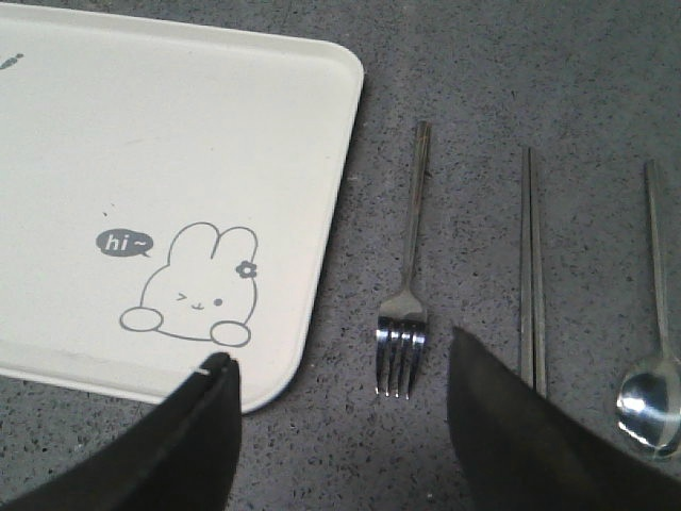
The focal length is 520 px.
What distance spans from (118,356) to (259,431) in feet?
0.261

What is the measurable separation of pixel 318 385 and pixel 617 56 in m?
0.328

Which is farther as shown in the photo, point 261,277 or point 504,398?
point 261,277

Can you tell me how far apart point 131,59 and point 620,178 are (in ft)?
1.114

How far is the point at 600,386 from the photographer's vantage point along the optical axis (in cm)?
25.3

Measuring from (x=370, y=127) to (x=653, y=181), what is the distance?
0.580 feet

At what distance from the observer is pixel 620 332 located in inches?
10.59

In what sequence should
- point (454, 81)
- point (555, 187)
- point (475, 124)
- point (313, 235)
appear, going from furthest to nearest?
1. point (454, 81)
2. point (475, 124)
3. point (555, 187)
4. point (313, 235)

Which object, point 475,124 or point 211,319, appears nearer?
point 211,319

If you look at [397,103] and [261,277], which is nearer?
[261,277]

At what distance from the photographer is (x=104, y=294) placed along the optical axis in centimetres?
27.6

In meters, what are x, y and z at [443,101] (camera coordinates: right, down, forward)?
(0.073, -0.098, 0.362)

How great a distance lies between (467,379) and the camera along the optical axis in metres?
0.102

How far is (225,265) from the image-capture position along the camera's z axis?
28.6 cm

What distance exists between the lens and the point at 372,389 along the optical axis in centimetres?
25.2

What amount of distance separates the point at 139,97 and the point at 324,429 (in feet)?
0.830

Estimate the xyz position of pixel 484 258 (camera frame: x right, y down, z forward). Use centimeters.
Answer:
(8.2, 0.8, 29.3)

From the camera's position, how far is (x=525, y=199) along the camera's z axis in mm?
313

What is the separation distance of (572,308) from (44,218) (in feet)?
0.970

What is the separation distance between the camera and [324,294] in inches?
10.99

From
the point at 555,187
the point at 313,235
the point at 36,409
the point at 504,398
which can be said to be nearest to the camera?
the point at 504,398

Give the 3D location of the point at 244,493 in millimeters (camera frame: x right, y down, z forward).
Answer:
(-40, 107, 226)

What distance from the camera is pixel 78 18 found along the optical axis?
0.393m
